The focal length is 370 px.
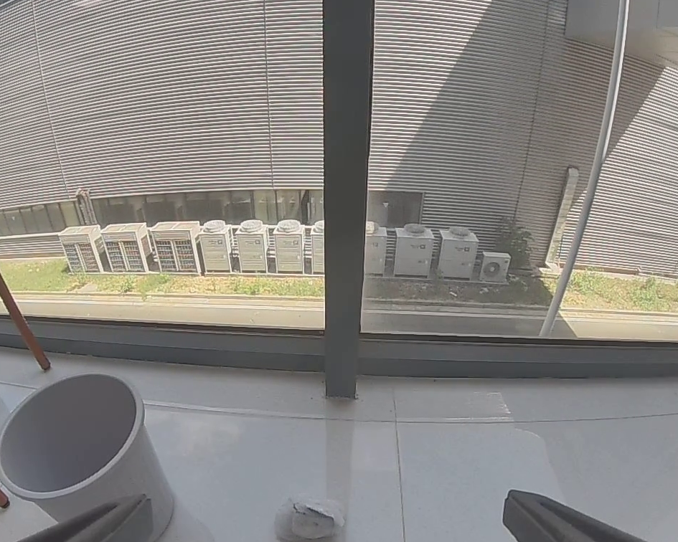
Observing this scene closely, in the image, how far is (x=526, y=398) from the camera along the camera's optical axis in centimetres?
75.6

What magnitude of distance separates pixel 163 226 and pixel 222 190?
0.561 feet

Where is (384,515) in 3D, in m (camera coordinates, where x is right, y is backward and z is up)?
(0.077, -0.527, -0.397)

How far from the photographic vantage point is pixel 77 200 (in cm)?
76.8

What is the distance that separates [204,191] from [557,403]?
35.56 inches

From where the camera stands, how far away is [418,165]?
0.71 m

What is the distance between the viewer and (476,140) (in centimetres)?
67.7

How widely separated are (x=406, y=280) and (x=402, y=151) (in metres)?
0.28

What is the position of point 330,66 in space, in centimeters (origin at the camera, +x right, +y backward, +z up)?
(-1.1, -48.6, 28.3)

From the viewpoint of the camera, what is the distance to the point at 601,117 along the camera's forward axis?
2.074 ft

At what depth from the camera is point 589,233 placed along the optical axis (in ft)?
2.43

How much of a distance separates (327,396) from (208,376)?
286mm

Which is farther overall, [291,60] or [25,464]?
[291,60]

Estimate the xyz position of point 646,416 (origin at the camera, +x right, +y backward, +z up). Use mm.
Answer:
(733, -684, -320)

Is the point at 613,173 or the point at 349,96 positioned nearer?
the point at 349,96

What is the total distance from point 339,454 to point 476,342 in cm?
43.9

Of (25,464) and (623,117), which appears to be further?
(623,117)

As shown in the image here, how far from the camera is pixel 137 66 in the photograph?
630 millimetres

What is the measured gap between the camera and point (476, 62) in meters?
0.61

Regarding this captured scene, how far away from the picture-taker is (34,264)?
2.808 feet

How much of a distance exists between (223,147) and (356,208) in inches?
12.80
